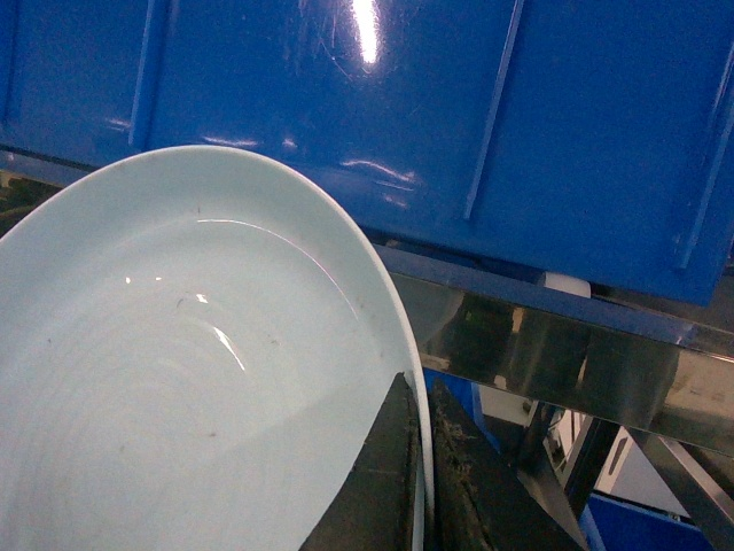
Checking: how far is the blue tray at x=333, y=103 from the crate wall at x=401, y=115? 0.031 m
How far into the scene is the crate wall at x=401, y=115, counting from the camera? 0.201 m
Measured from the camera, is point x=341, y=235 farther than point x=379, y=74? Return a boolean. false
Tell me which of point x=163, y=164 and the blue tray at x=333, y=103 sits nearer to the lens. point x=163, y=164
Looking at this photo, is point x=442, y=522 or point x=18, y=372 farther from where the picture was taken? point x=18, y=372
From the viewpoint of this shot, is point x=532, y=264 under 0.39 m away? Return a boolean. true
Give the depth of point x=276, y=142 relative to the camera. 0.208 m
